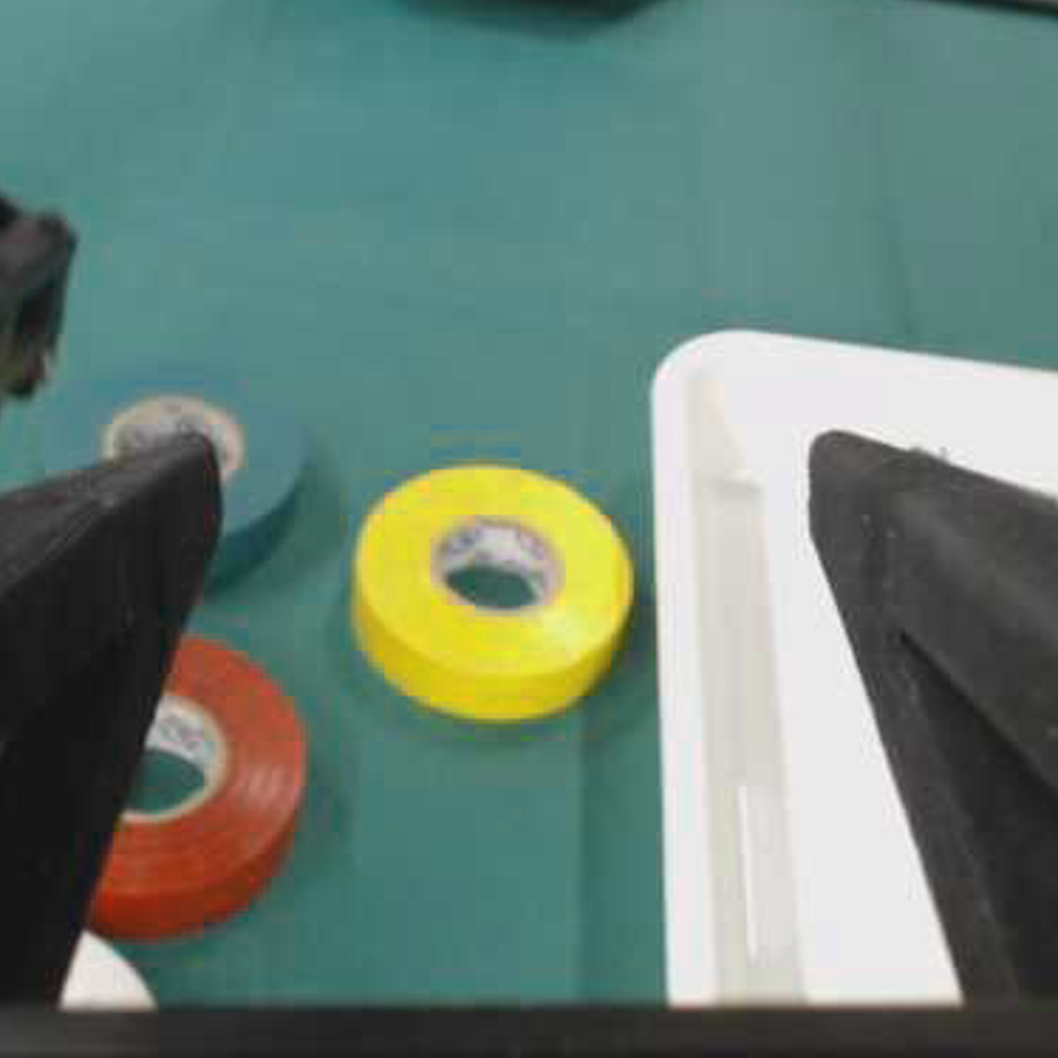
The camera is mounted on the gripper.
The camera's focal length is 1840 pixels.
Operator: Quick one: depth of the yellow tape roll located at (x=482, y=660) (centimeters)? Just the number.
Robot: 45.3
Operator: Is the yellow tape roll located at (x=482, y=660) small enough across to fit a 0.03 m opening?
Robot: no
